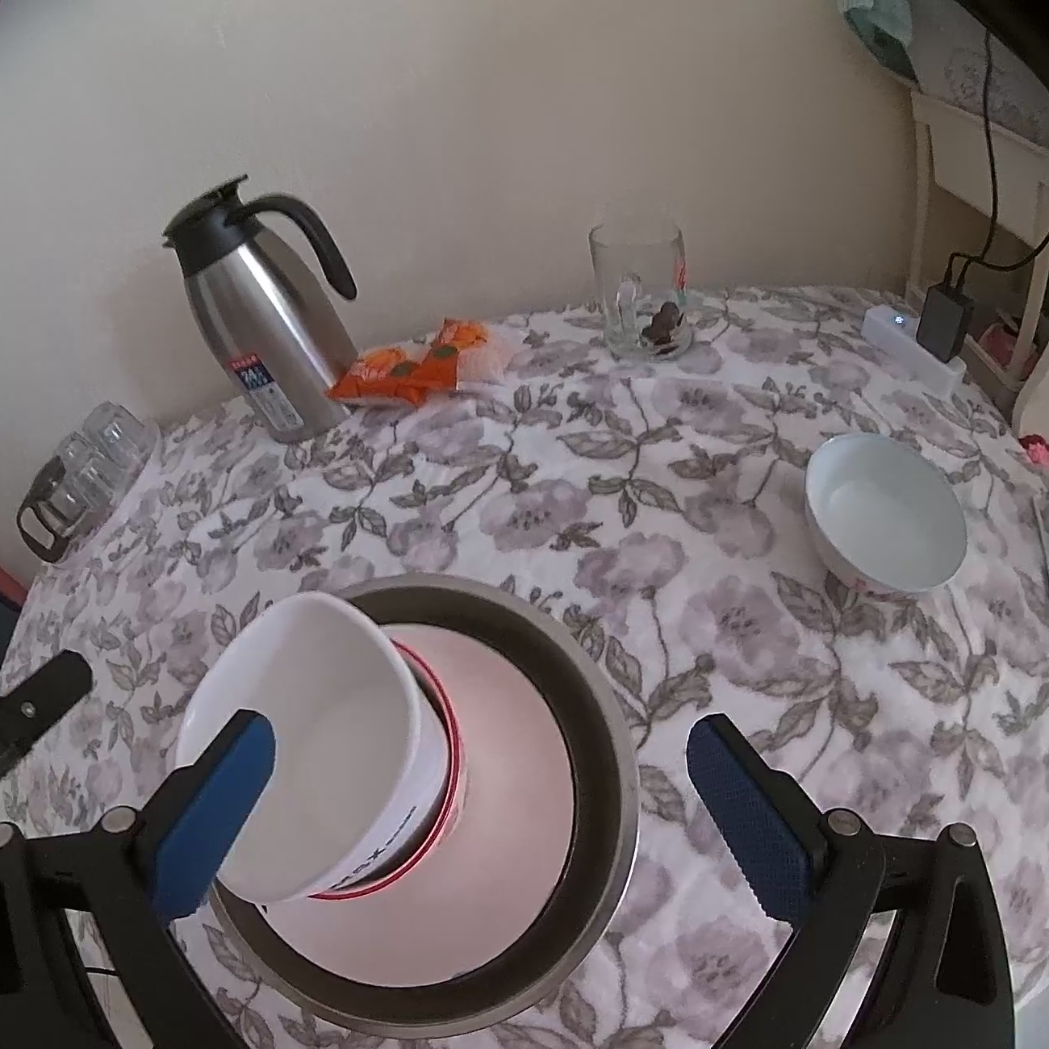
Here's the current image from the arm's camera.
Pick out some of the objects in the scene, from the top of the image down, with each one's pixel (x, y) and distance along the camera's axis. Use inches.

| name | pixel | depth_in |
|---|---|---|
| clear glass mug | [639, 262] | 12.6 |
| orange snack packet | [461, 353] | 16.2 |
| round metal pan | [593, 881] | 6.4 |
| pink plate | [474, 893] | 6.9 |

